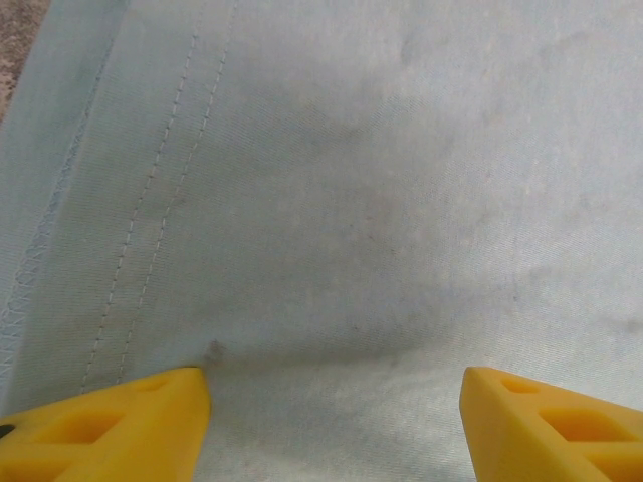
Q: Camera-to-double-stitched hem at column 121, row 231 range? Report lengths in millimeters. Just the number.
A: 88
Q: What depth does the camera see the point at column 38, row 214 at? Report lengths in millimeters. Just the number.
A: 82
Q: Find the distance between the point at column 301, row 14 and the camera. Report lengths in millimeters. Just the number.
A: 101
